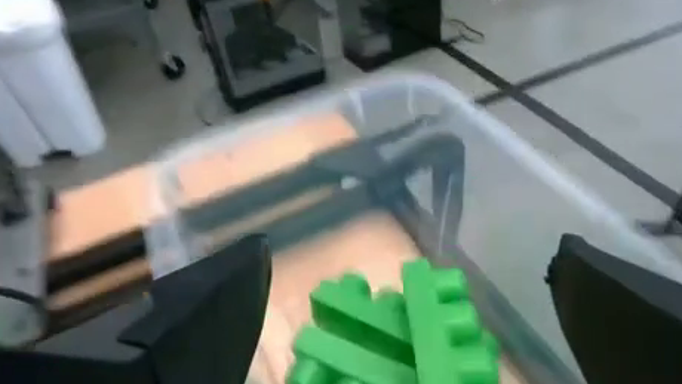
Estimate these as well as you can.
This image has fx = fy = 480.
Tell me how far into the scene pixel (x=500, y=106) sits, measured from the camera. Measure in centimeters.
203.5
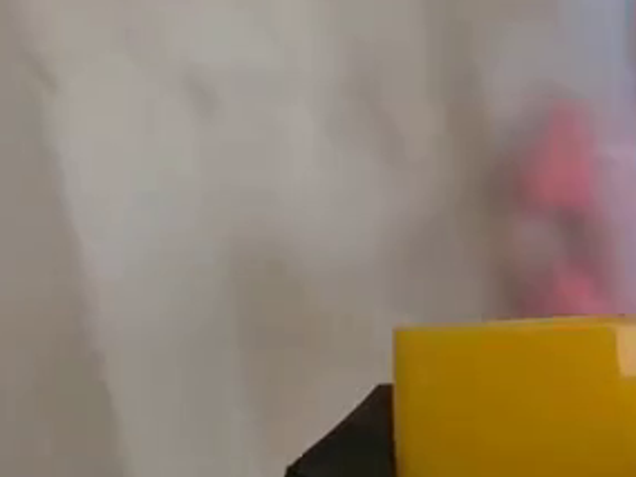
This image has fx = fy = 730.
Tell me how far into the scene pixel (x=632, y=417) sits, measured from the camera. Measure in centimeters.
7.2
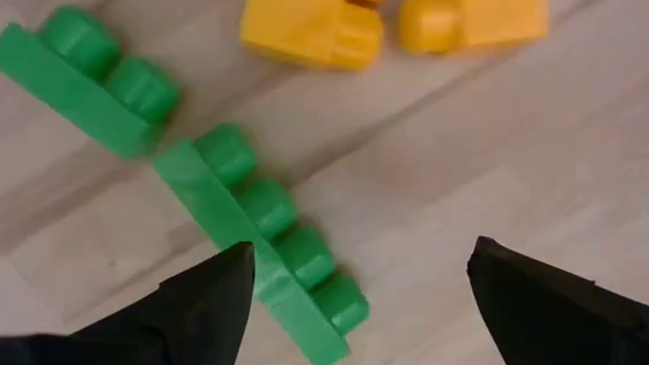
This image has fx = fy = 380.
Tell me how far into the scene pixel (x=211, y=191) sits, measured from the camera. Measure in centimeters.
16.2
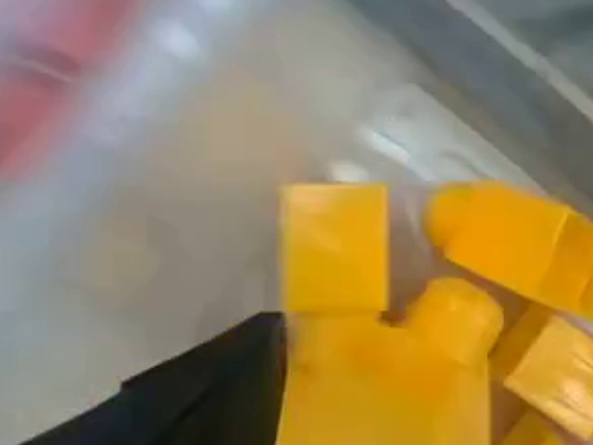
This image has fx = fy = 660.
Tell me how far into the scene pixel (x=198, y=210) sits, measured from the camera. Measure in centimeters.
25.7
